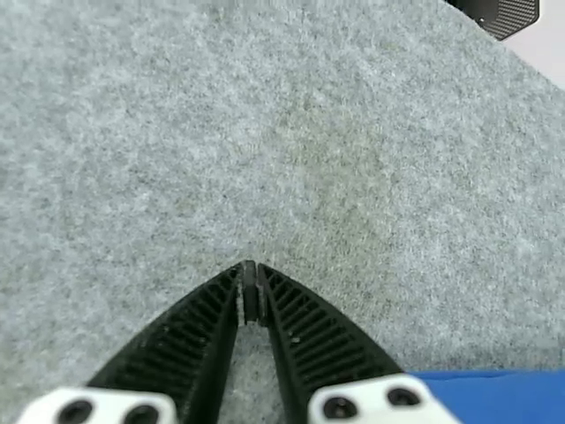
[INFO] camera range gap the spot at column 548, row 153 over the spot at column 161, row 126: 6.1 centimeters
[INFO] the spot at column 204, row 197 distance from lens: 14.3 centimeters
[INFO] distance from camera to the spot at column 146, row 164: 13.8 centimeters
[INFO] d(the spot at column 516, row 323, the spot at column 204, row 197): 14.6 centimeters
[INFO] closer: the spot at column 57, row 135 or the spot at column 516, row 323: The spot at column 57, row 135
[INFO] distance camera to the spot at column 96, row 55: 13.9 centimeters
